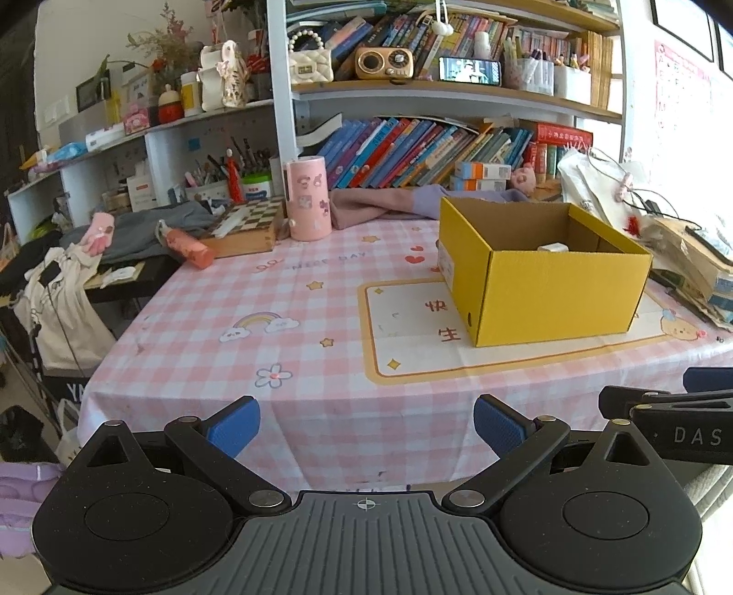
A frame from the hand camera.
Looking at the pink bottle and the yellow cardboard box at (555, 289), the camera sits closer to the yellow cardboard box.
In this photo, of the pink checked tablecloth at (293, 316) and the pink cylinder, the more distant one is the pink cylinder.
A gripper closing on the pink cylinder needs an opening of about 8 centimetres.
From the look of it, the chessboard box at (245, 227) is 62 centimetres from the camera.
